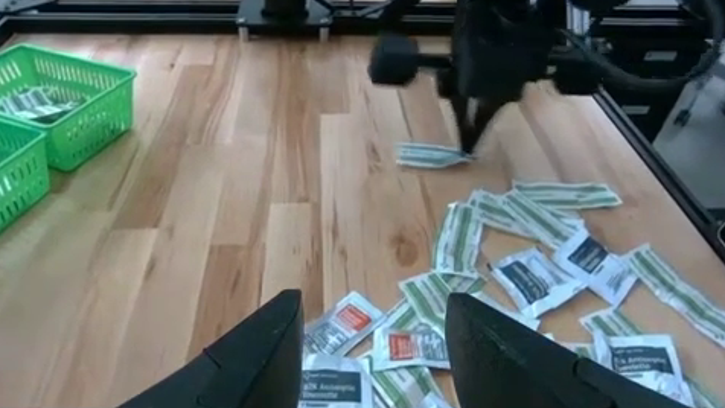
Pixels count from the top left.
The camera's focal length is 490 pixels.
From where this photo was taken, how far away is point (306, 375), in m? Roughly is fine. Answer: About 0.30m.
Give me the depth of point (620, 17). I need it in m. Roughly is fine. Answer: I'd say 0.75m.
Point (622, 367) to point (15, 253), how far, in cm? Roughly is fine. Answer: Around 44cm.
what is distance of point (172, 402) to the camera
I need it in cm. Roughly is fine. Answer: 6cm, roughly.
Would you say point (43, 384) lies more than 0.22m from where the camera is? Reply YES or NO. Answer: YES.
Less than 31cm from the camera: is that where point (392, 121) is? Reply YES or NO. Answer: NO.
